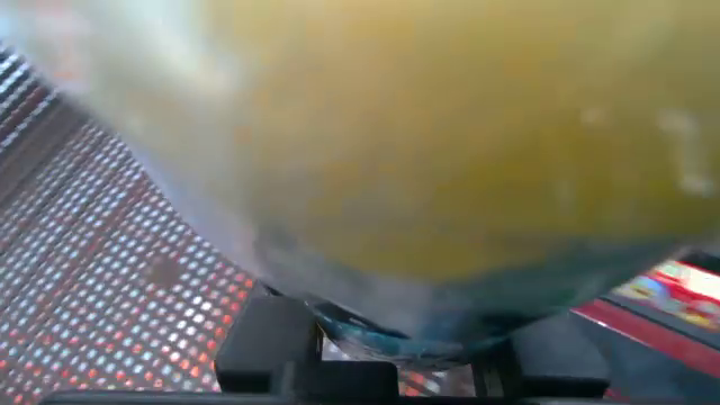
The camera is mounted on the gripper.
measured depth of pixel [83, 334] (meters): 0.30
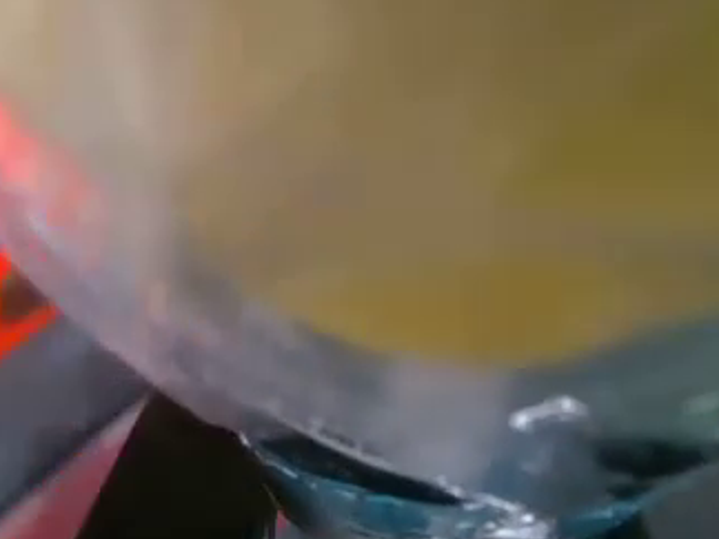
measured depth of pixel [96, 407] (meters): 0.29
